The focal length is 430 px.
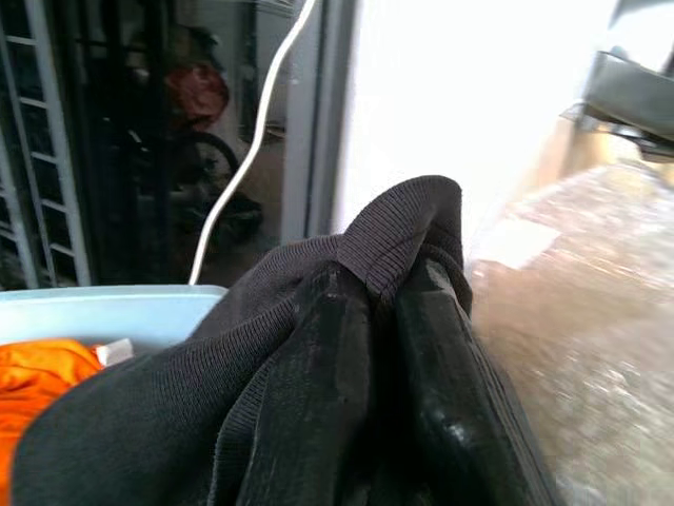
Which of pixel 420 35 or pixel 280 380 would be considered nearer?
pixel 280 380

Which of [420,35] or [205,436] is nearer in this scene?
[205,436]

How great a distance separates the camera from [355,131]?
704 mm

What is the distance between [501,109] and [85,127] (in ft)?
3.024

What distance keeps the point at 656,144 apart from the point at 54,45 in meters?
1.084

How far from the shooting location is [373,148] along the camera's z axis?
0.701 m

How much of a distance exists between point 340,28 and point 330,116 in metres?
0.122

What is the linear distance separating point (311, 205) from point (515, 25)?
396 mm

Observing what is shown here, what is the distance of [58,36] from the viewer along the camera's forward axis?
0.909 metres

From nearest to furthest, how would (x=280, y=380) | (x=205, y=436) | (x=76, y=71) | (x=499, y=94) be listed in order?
(x=280, y=380) < (x=205, y=436) < (x=499, y=94) < (x=76, y=71)

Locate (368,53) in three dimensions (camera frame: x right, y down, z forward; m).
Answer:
(0.049, -0.299, 0.649)

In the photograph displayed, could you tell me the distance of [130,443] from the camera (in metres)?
0.093

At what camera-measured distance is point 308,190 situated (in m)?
0.732

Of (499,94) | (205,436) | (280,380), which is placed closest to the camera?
(280,380)

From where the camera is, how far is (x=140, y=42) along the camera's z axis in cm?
103.7

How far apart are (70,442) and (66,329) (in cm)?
37.7

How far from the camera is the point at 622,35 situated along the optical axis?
0.484 meters

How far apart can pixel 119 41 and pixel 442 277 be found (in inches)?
46.61

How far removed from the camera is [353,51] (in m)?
0.627

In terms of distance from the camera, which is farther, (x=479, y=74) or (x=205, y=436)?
(x=479, y=74)

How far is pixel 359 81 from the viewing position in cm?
66.6

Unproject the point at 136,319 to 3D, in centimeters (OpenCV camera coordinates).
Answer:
(-20.3, 7.2, 43.4)

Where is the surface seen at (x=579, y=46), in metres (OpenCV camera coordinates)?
(0.293, -0.243, 0.511)
